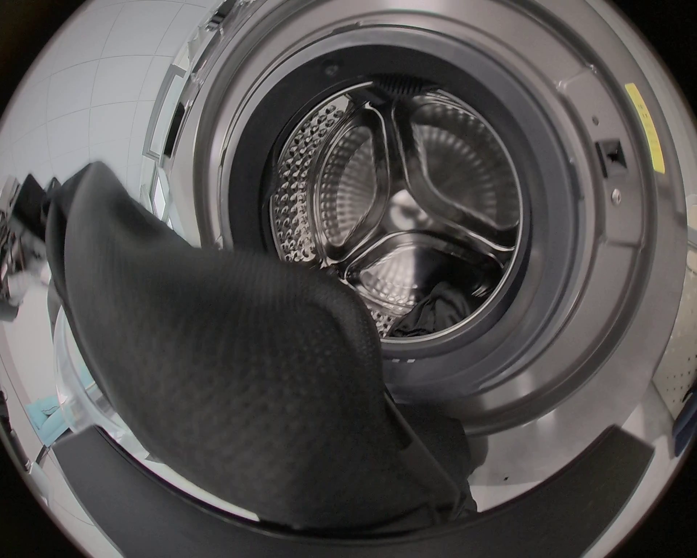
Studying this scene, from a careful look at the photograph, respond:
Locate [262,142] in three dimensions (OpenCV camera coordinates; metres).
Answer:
(-0.090, -0.142, 0.161)

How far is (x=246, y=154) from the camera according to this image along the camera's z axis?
158 millimetres

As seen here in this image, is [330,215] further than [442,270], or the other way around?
[330,215]

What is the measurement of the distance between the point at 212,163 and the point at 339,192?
1.033 feet

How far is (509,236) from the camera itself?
0.954 feet

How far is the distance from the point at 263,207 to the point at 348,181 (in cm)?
25.9

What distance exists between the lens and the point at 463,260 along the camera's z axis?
1.148 ft

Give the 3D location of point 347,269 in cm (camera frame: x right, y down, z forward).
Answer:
(-0.2, -2.3, 50.8)

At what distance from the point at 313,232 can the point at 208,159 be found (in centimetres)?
33.7

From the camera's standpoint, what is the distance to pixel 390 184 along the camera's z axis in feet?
1.162

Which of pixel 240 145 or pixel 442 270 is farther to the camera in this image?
pixel 442 270

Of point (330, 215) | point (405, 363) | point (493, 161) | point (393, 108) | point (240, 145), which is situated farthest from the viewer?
point (330, 215)

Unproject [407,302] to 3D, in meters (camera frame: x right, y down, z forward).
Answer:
(0.143, 0.058, 0.446)

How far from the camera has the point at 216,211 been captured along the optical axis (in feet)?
0.679

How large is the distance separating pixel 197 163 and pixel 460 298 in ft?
1.306

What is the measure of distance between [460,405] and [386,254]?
0.346 metres

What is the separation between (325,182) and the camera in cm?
45.0

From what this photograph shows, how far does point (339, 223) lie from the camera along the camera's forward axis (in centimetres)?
47.3

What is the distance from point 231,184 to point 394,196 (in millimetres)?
298

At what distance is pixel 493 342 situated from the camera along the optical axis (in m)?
0.120

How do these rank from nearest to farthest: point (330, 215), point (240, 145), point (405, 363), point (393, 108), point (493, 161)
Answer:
point (240, 145)
point (405, 363)
point (493, 161)
point (393, 108)
point (330, 215)

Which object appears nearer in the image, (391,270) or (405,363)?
(405,363)

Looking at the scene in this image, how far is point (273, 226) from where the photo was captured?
27.0cm
